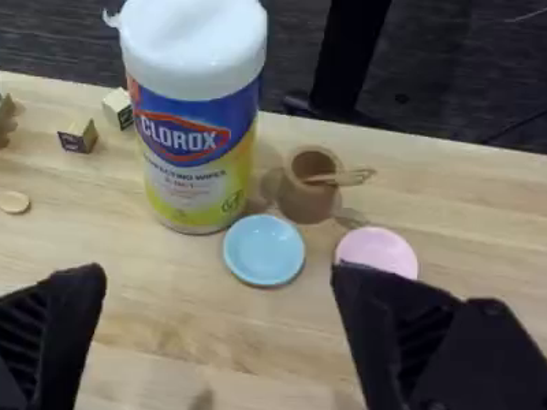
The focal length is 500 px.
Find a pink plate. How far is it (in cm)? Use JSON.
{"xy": [371, 246], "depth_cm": 49.8}
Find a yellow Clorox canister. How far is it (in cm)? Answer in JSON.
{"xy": [192, 40], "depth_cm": 34.1}
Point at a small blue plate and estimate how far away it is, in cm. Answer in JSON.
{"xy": [265, 252], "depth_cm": 49.1}
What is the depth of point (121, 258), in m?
0.497
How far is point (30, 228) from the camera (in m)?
0.512
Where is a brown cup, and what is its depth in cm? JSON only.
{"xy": [308, 202], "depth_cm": 48.9}
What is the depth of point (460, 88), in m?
1.899
